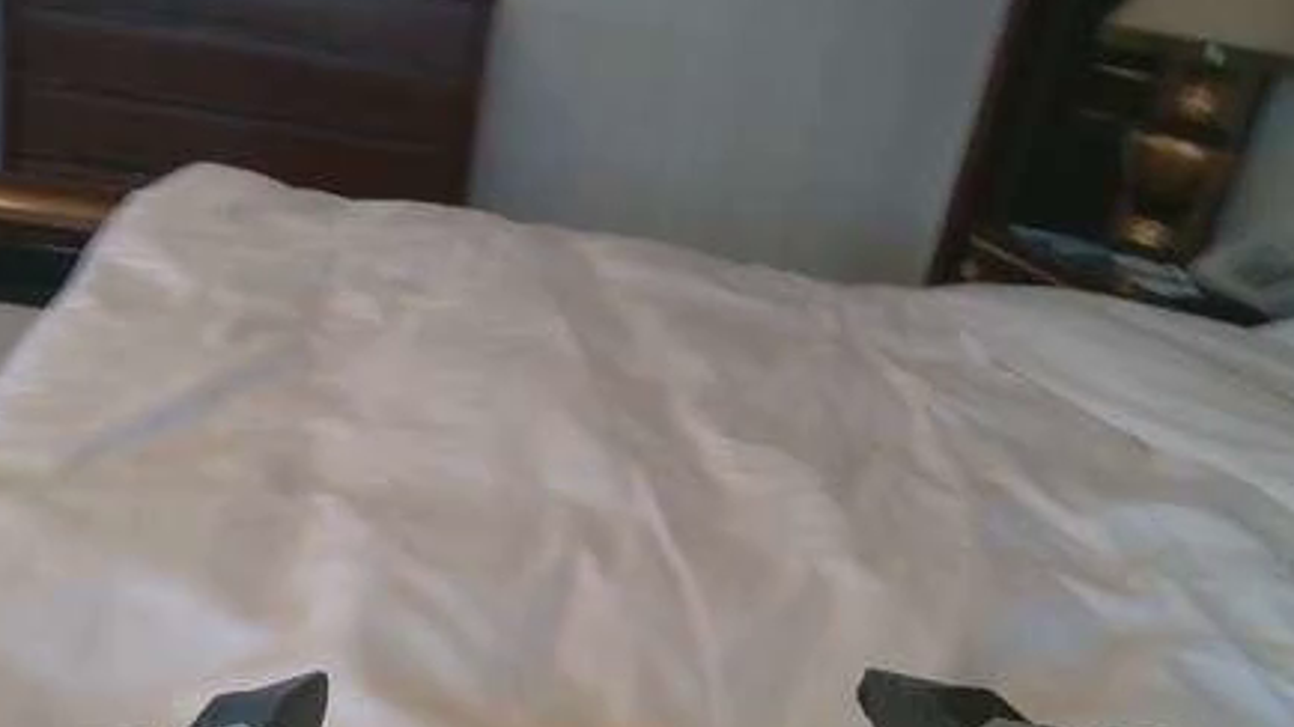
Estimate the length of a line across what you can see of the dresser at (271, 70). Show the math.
True span ~ 113.0 cm
Edges: (4, 37), (477, 96)
Apparent span = sqrt((477 - 4)**2 + (96 - 37)**2) = 477 px
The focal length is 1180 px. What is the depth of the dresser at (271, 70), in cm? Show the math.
Distance from the camera = focal length * true span / apparent span = 1180 * 113.0 / 477 = 279.5 cm
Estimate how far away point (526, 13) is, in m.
3.403
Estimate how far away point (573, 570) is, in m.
0.681
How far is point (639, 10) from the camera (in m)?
3.448
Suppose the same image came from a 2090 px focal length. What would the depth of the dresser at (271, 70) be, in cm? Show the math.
Distance from the camera = focal length * true span / apparent span = 2090 * 113.0 / 477 = 495.1 cm
